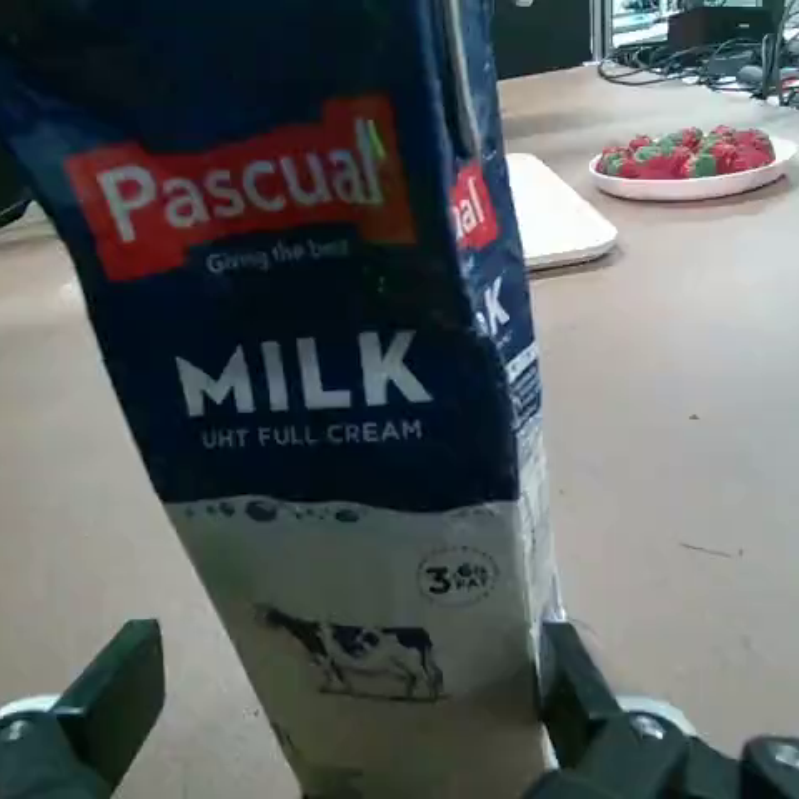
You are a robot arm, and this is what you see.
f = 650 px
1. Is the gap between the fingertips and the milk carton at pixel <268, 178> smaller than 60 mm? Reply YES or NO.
NO
